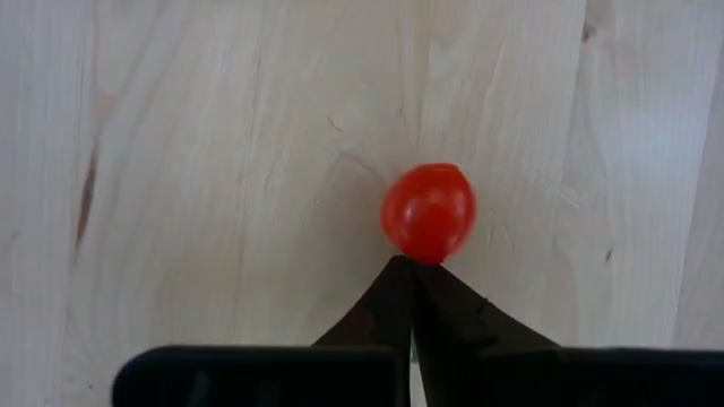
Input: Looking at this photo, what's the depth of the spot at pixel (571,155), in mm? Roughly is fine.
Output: 117 mm
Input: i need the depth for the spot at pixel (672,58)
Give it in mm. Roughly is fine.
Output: 118 mm
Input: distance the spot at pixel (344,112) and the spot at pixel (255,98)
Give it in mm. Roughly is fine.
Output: 26 mm
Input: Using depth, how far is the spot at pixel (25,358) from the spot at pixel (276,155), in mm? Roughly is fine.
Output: 91 mm
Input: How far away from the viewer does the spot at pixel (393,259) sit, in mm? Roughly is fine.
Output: 99 mm
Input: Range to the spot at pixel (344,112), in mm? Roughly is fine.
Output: 107 mm
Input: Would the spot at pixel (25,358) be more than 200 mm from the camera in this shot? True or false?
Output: false
